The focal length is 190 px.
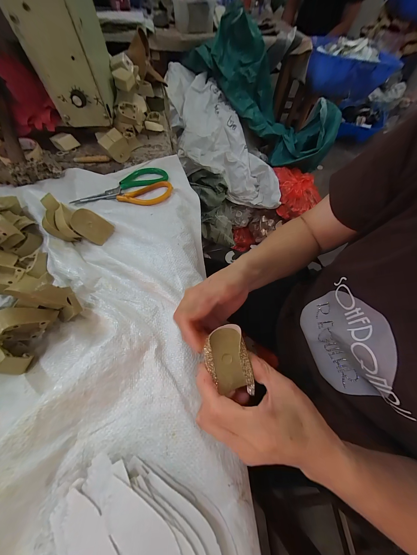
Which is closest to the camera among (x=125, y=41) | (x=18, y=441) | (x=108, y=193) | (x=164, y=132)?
(x=18, y=441)

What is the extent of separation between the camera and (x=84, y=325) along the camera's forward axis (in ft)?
0.842

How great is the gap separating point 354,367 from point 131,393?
0.896 ft

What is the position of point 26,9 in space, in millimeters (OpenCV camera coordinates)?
(-283, -418, 293)

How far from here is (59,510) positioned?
6.44 inches

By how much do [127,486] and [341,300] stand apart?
298mm

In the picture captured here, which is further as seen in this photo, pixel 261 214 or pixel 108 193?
pixel 261 214

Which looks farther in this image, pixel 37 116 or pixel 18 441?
pixel 37 116

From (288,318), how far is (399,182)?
0.818 feet

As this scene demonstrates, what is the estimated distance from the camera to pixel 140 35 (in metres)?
0.541

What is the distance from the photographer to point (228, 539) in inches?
6.75

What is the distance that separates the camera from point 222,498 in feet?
0.614

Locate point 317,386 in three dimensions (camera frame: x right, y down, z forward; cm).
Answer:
(17.2, 17.2, 29.7)

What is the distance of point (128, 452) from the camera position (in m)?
0.200

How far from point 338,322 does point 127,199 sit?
409 mm

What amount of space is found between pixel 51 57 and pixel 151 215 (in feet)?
1.088

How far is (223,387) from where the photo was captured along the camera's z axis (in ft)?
0.572

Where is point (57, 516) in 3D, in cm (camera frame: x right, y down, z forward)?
(-13.0, 20.6, 16.2)

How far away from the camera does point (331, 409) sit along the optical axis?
274 mm

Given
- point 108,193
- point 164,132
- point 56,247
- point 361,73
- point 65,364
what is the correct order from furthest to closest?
point 361,73 → point 164,132 → point 108,193 → point 56,247 → point 65,364

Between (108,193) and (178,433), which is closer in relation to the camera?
(178,433)

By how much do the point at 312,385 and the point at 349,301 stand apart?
0.161 m

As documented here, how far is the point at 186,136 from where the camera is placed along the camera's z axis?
81.0 cm
